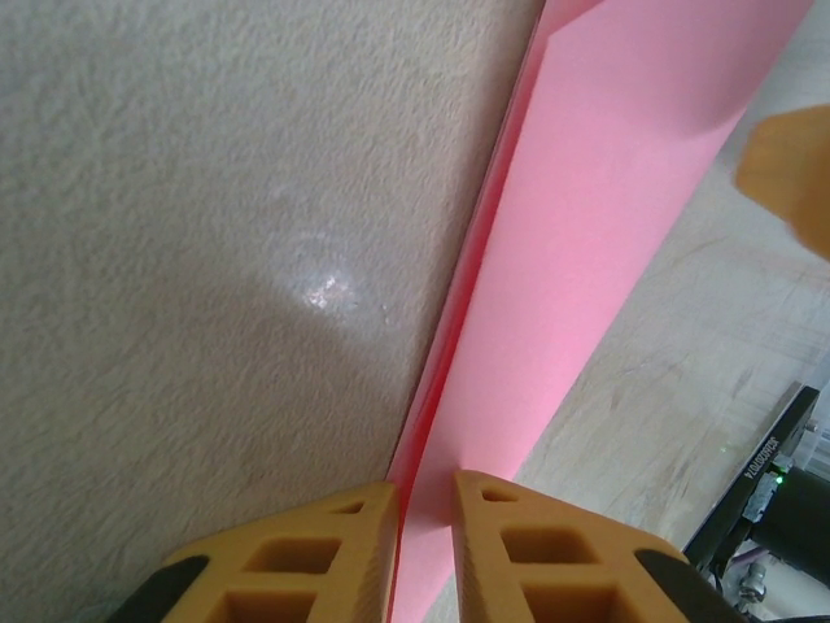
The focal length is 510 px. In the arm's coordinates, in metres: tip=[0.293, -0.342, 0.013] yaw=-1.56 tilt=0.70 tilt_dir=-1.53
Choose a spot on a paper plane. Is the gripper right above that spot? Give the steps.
Paper plane: pixel (610, 208)
Going straight down, the gripper lands at: (414, 492)
Offset right in the picture ≈ 0.051 m
Offset up in the picture ≈ 0.046 m
Picture right, in the arm's axes = (cos(yaw), sin(yaw)) = (cos(-1.56), sin(-1.56)) = (0.011, -1.000)
Picture up, in the arm's axes = (-sin(yaw), cos(yaw)) = (1.000, 0.011)
Move = offset right * picture right + offset up * picture up = 0.051 * (0.011, -1.000) + 0.046 * (1.000, 0.011) = (0.047, -0.050) m
New position = tip + move = (0.293, -0.342) + (0.047, -0.050) = (0.340, -0.392) m
Distance to move = sqrt(0.047^2 + (-0.050)^2) = 0.069 m
Lined up (within 0.02 m)? 0.069 >= 0.02, so no
